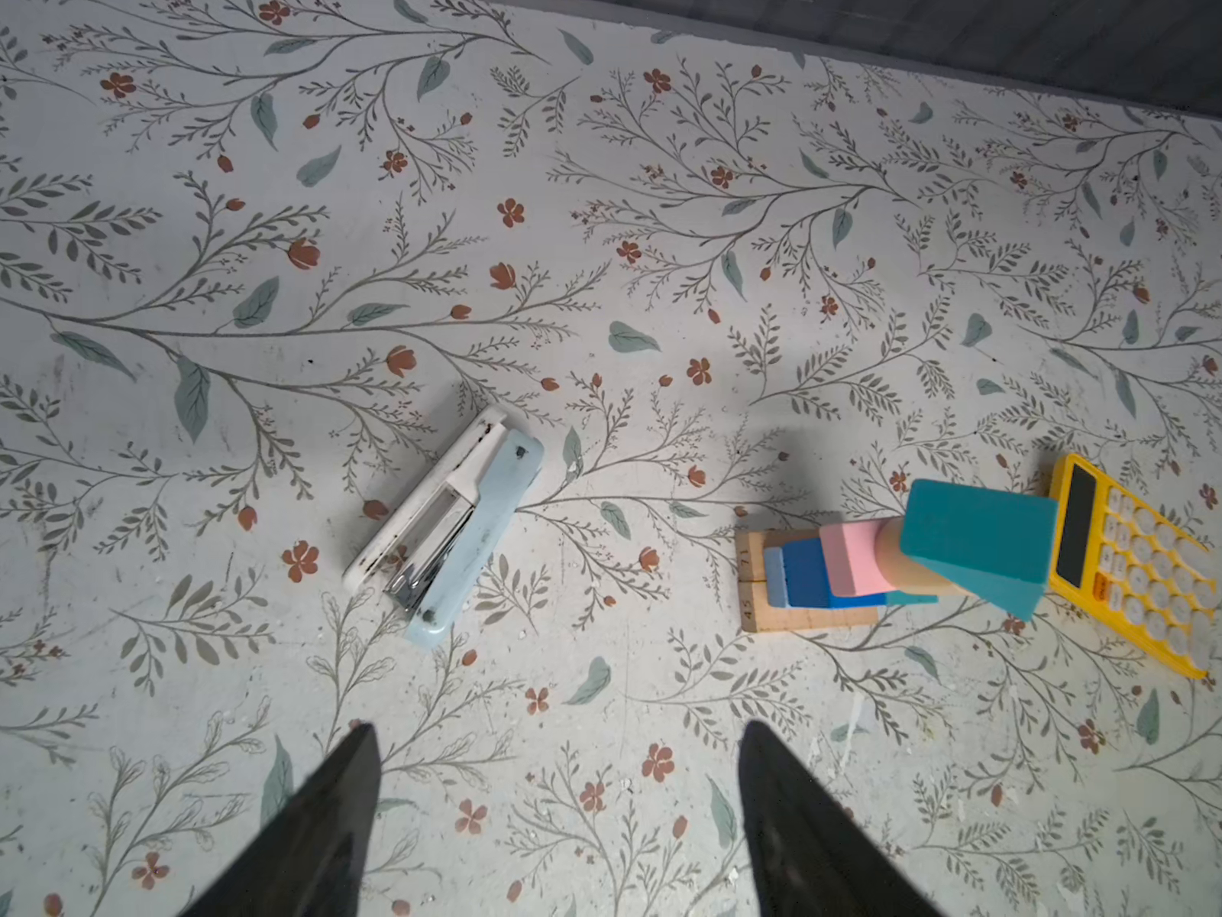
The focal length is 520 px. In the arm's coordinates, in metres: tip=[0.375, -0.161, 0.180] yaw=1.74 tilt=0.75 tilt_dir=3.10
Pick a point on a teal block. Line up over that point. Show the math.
Teal block: at (977, 533)
Spot straight below the gripper: (487, 666)
Offset right in the picture ≈ 0.161 m
Offset up in the picture ≈ 0.049 m
Picture right, in the arm's axes = (cos(yaw), sin(yaw)) = (cos(1.74), sin(1.74)) = (-0.168, 0.986)
Picture up, in the arm's axes = (-sin(yaw), cos(yaw)) = (-0.986, -0.168)
Move = offset right · picture right + offset up · picture up = 0.161 · (-0.168, 0.986) + 0.049 · (-0.986, -0.168) = (-0.075, 0.151) m
Target = tip + move = (0.375, -0.161) + (-0.075, 0.151) = (0.300, -0.010) m
Length of the move = √((-0.075)² + 0.151²) = 0.169 m
Lined up before moving (within 0.02 m)? 0.169 ≥ 0.02, so no
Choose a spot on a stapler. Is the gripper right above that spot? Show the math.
Stapler: at (432, 545)
Spot straight below the gripper: (487, 666)
Offset right in the picture ≈ -0.028 m
Offset up in the picture ≈ 0.050 m
Picture right, in the arm's axes = (cos(yaw), sin(yaw)) = (cos(1.74), sin(1.74)) = (-0.168, 0.986)
Picture up, in the arm's axes = (-sin(yaw), cos(yaw)) = (-0.986, -0.168)
Move = offset right · picture right + offset up · picture up = -0.028 · (-0.168, 0.986) + 0.050 · (-0.986, -0.168) = (-0.045, -0.036) m
Target = tip + move = (0.375, -0.161) + (-0.045, -0.036) = (0.330, -0.197) m
Length of the move = √((-0.045)² + (-0.036)²) = 0.058 m
Lined up (within 0.02 m)? 0.058 ≥ 0.02, so no
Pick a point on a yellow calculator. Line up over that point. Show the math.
Yellow calculator: at (1130, 568)
Spot straight below the gripper: (487, 666)
Offset right in the picture ≈ 0.401 m
Offset up in the picture ≈ 0.046 m
Picture right, in the arm's axes = (cos(yaw), sin(yaw)) = (cos(1.74), sin(1.74)) = (-0.168, 0.986)
Picture up, in the arm's axes = (-sin(yaw), cos(yaw)) = (-0.986, -0.168)
Move = offset right · picture right + offset up · picture up = 0.401 · (-0.168, 0.986) + 0.046 · (-0.986, -0.168) = (-0.113, 0.388) m
Target = tip + move = (0.375, -0.161) + (-0.113, 0.388) = (0.262, 0.227) m
Length of the move = √((-0.113)² + 0.388²) = 0.404 m
Lined up before moving (within 0.02 m)? 0.404 ≥ 0.02, so no
